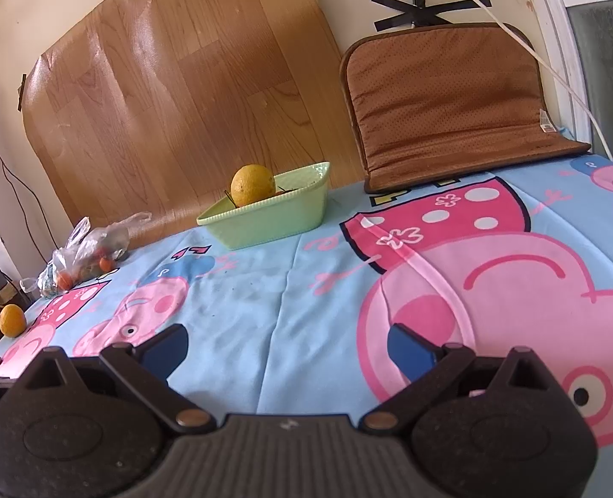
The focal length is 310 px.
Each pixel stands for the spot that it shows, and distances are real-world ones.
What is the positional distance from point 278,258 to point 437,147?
343 millimetres

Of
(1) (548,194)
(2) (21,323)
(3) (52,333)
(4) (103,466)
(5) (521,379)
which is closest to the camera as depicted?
(4) (103,466)

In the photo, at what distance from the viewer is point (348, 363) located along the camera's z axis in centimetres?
18.0

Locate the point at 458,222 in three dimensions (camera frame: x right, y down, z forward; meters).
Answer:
(0.142, -0.025, 0.273)

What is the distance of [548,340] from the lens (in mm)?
135

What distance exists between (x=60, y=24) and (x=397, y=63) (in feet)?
2.46

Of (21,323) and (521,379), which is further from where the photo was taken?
(21,323)

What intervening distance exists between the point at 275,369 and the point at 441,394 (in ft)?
0.47

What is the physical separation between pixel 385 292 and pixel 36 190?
94.2 cm

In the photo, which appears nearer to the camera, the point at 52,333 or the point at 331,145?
the point at 52,333

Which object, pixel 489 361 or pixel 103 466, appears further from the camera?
pixel 489 361

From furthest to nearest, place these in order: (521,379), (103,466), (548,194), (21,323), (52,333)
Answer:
1. (21,323)
2. (52,333)
3. (548,194)
4. (521,379)
5. (103,466)

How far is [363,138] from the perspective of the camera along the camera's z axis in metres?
0.52

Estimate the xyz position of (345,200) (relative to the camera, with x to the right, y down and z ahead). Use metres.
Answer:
(0.055, -0.069, 0.447)

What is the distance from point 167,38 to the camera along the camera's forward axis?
0.45 m

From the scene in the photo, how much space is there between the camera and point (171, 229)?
2.054 feet

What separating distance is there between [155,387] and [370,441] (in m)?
0.05

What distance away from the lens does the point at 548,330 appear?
0.14 m

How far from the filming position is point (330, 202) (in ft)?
1.51

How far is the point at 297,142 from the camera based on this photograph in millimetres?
547

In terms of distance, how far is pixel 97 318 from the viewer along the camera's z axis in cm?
35.1

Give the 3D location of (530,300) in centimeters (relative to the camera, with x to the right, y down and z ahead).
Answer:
(14.3, 3.2, 16.3)

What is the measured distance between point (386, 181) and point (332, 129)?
164mm
